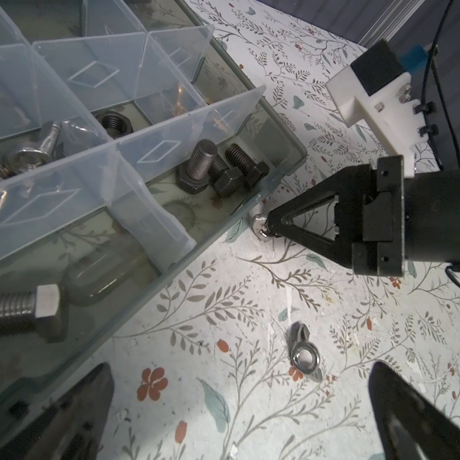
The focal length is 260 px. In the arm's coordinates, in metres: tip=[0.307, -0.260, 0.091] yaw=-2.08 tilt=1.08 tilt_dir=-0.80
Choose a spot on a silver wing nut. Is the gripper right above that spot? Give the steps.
Silver wing nut: at (304, 352)
Going straight down, the gripper lands at: (180, 382)
Error right in the picture: about 0.093 m
Error up in the picture: about 0.020 m
Picture right, in the arm's axes = (cos(yaw), sin(yaw)) = (cos(-2.08), sin(-2.08)) = (-0.487, -0.873)
Picture up, in the arm's axes = (-sin(yaw), cos(yaw)) = (0.873, -0.487)
Move = error right * picture right + error up * picture up = 0.093 * (-0.487, -0.873) + 0.020 * (0.873, -0.487) = (-0.028, -0.091) m
Target = tip + move = (0.307, -0.260) + (-0.028, -0.091) = (0.279, -0.351) m
Length of the move = sqrt((-0.028)^2 + (-0.091)^2) = 0.095 m
Lined up (within 0.02 m)? 0.095 >= 0.02, so no
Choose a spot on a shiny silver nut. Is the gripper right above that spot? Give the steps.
Shiny silver nut: at (257, 222)
Going straight down, the gripper lands at: (180, 382)
Error right in the picture: about 0.050 m
Error up in the picture: about 0.113 m
Picture right, in the arm's axes = (cos(yaw), sin(yaw)) = (cos(-2.08), sin(-2.08)) = (-0.487, -0.873)
Picture up, in the arm's axes = (-sin(yaw), cos(yaw)) = (0.873, -0.487)
Move = error right * picture right + error up * picture up = 0.050 * (-0.487, -0.873) + 0.113 * (0.873, -0.487) = (0.074, -0.099) m
Target = tip + move = (0.307, -0.260) + (0.074, -0.099) = (0.381, -0.359) m
Length of the move = sqrt(0.074^2 + (-0.099)^2) = 0.124 m
Lined up (within 0.02 m)? 0.124 >= 0.02, so no
